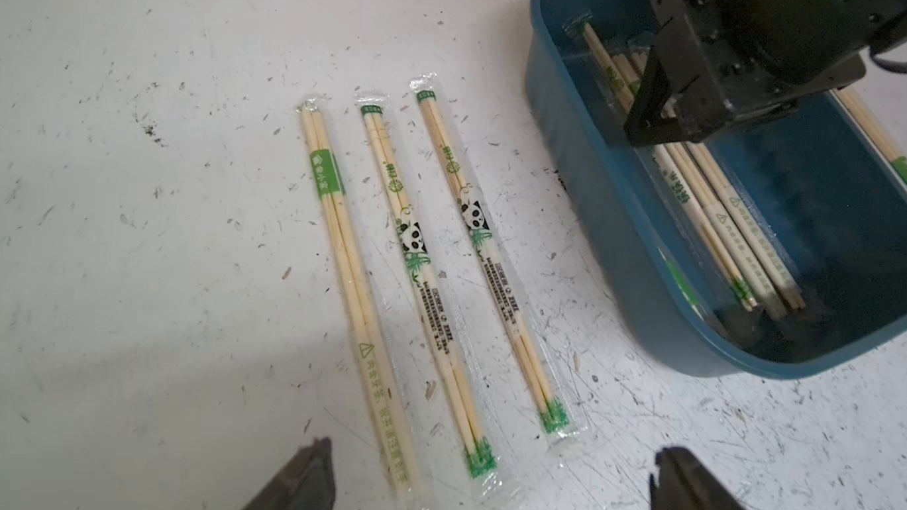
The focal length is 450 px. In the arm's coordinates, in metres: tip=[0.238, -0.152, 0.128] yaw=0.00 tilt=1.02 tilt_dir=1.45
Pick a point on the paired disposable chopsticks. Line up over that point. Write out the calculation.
Paired disposable chopsticks: pixel (411, 236)
Spot straight below the gripper: (444, 486)
Error right in the picture ≈ -0.026 m
Error up in the picture ≈ 0.111 m
Picture right, in the arm's axes = (cos(yaw), sin(yaw)) = (cos(0.00), sin(0.00)) = (1.000, 0.000)
Picture up, in the arm's axes = (-sin(yaw), cos(yaw)) = (0.000, 1.000)
Move = error right × picture right + error up × picture up = -0.026 × (1.000, 0.000) + 0.111 × (0.000, 1.000) = (-0.026, 0.111) m
Target = tip + move = (0.238, -0.152) + (-0.026, 0.111) = (0.212, -0.041) m
Length of the move = √((-0.026)² + 0.111²) = 0.114 m
Lined up to begin with (within 0.02 m)? 0.114 ≥ 0.02, so no
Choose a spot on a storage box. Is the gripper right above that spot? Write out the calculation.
Storage box: pixel (613, 262)
Spot straight below the gripper: (444, 486)
Error right in the picture ≈ 0.081 m
Error up in the picture ≈ 0.097 m
Picture right, in the arm's axes = (cos(yaw), sin(yaw)) = (cos(0.00), sin(0.00)) = (1.000, 0.000)
Picture up, in the arm's axes = (-sin(yaw), cos(yaw)) = (0.000, 1.000)
Move = error right × picture right + error up × picture up = 0.081 × (1.000, 0.000) + 0.097 × (0.000, 1.000) = (0.081, 0.097) m
Target = tip + move = (0.238, -0.152) + (0.081, 0.097) = (0.319, -0.055) m
Length of the move = √(0.081² + 0.097²) = 0.126 m
Lined up (within 0.02 m)? 0.126 ≥ 0.02, so no
